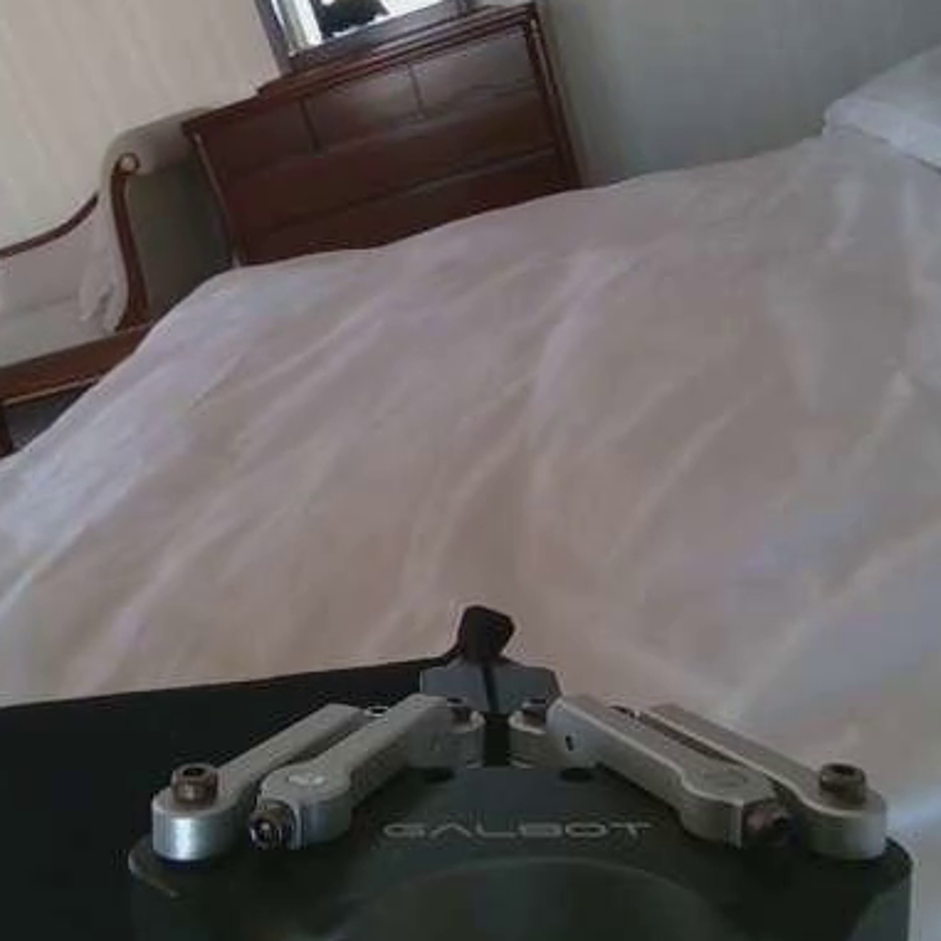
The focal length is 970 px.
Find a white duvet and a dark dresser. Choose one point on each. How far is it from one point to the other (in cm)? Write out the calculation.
White duvet: at (806, 448), depth ≈ 58.0 cm
Dark dresser: at (401, 139), depth ≈ 292.3 cm
Offset across the image ≈ 102.1 cm
Depth offset = 292.3 - 58.0 = 234.3 cm
Total distance = √(offset across the image² + depth offset²) = √(102.1² + 234.3²) = 255.6 cm
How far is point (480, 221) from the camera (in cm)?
143.9
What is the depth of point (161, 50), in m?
3.37
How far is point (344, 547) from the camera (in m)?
0.65
